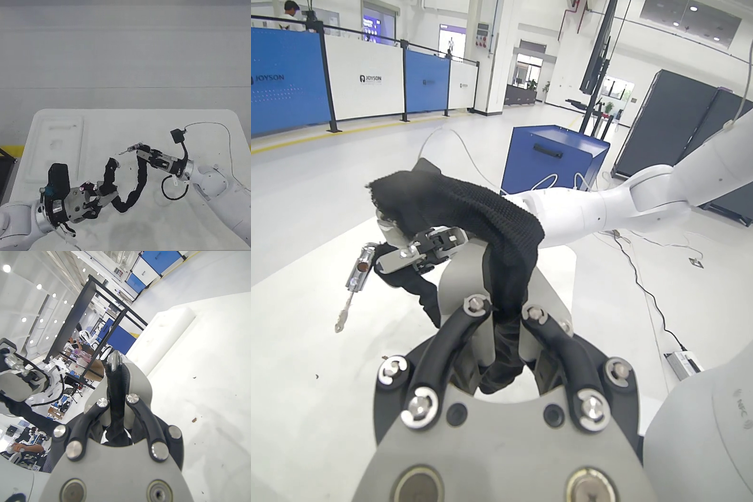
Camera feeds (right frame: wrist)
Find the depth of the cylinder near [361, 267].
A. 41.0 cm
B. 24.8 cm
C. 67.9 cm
B

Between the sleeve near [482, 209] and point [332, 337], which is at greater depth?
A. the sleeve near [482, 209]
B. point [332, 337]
B

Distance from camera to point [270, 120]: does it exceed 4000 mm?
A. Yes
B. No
B

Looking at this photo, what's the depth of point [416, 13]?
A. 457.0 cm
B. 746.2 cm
A

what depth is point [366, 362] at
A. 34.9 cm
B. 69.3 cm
A

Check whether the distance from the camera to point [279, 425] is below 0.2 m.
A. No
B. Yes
A

